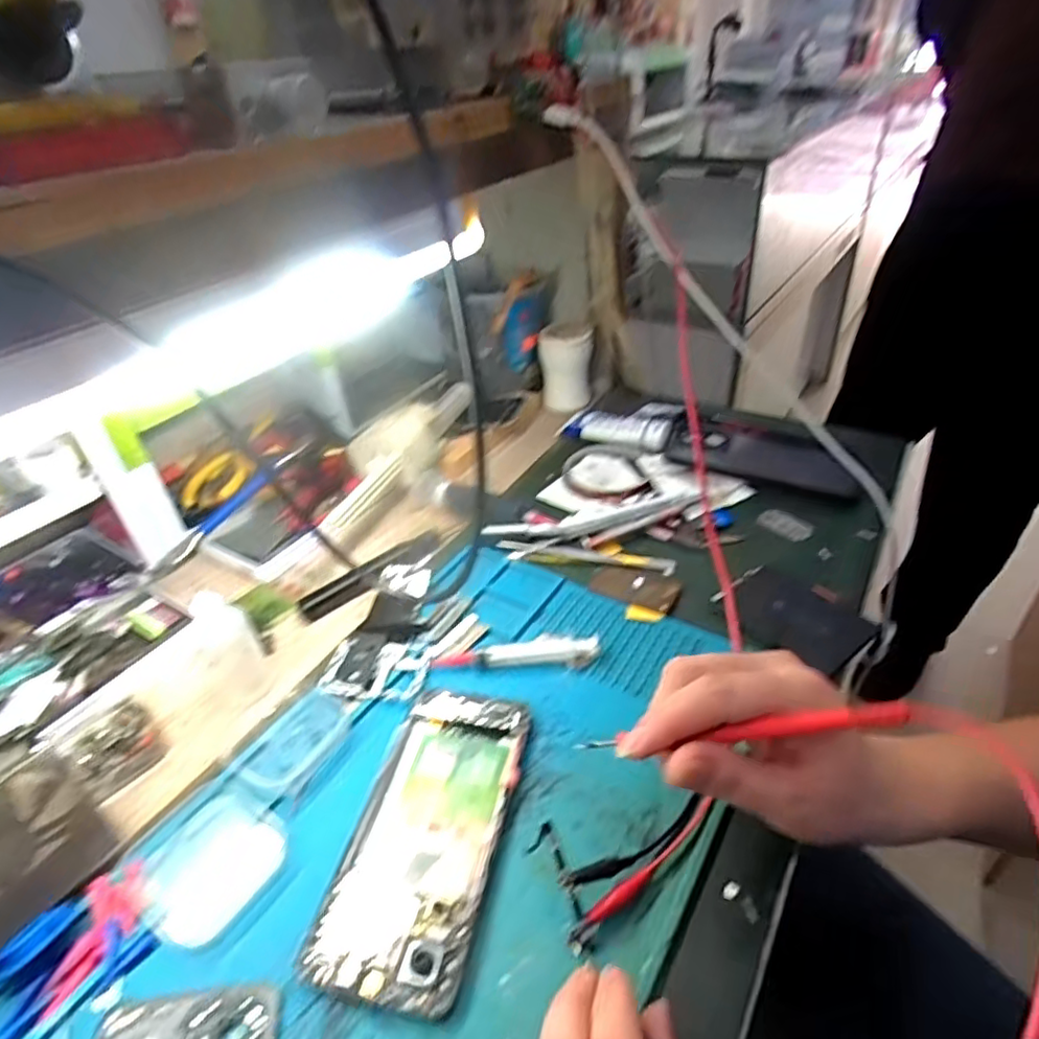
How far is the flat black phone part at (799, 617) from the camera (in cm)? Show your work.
Edge pixels: (736, 586), (858, 653)
Physical span parallel to the image plane ≈ 9.4 cm
Span in the image = √((858 - 736)² + (653 - 586)²) = 139 px
Focal length ≈ 640 px
Depth = focal length × physical span / span in the image = 640 × 9.4 / 139 = 43.3 cm
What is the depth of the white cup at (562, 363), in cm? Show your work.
Edge pixels: (567, 323), (567, 414)
Physical span parallel to the image plane ≈ 10.0 cm
Span in the image = 414 - 323 = 91 px
Depth = focal length × physical span / span in the image = 640 × 10.0 / 91 = 70.3 cm
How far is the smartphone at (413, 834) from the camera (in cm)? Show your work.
Edge pixels: (463, 694), (373, 1008)
Physical span parallel to the image plane ≈ 16.8 cm
Span in the image = √((463 - 373)² + (1008 - 694)²) = 327 px
Depth = focal length × physical span / span in the image = 640 × 16.8 / 327 = 32.9 cm
